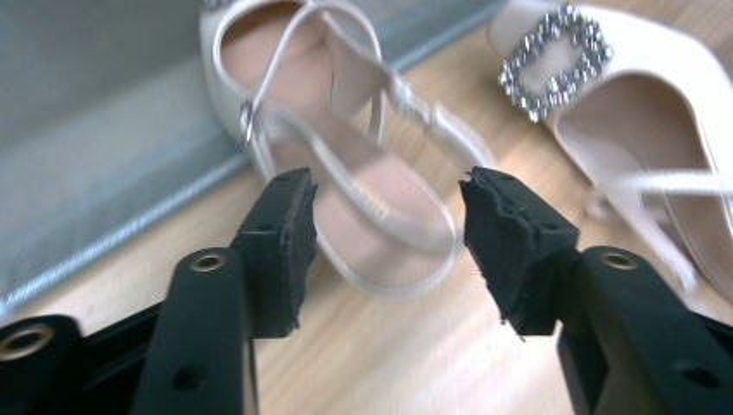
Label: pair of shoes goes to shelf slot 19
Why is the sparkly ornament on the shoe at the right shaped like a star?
It isn't a star; it's a roughly rectangular open frame.

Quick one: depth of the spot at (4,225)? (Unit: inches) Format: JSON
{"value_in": 7.6}

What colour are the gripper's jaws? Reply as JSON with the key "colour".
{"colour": "black"}

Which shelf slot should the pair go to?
Slot 19

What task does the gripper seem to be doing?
Picking up or placing a shoe

